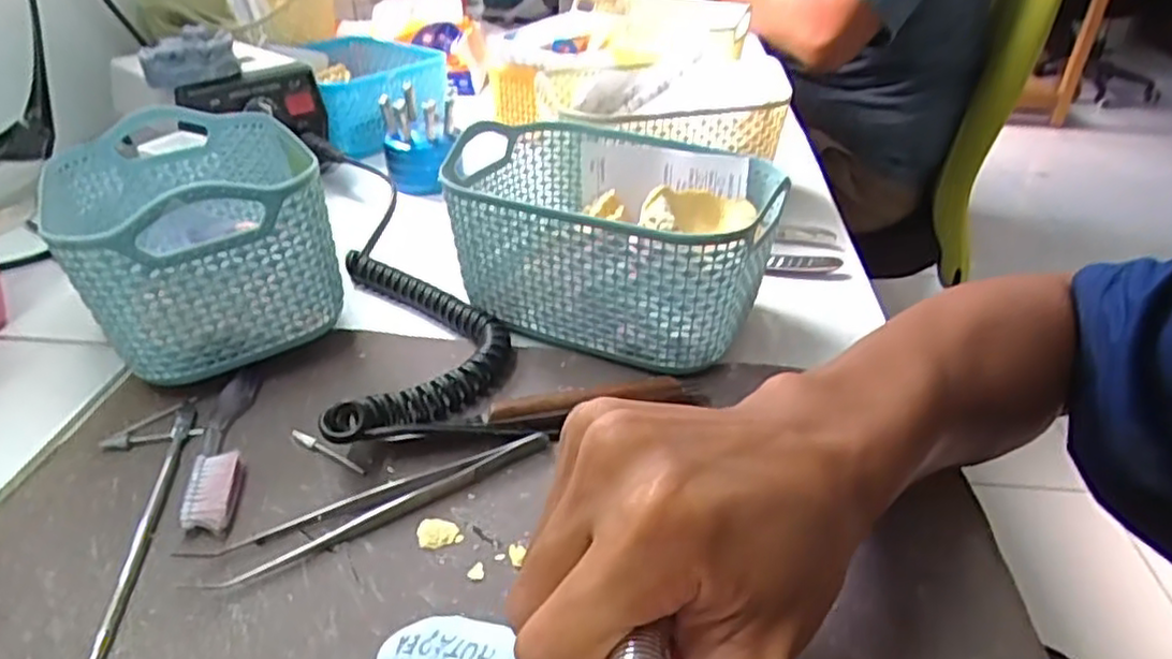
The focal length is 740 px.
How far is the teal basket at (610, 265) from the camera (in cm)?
40.9
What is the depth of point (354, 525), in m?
0.29
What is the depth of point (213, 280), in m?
0.35
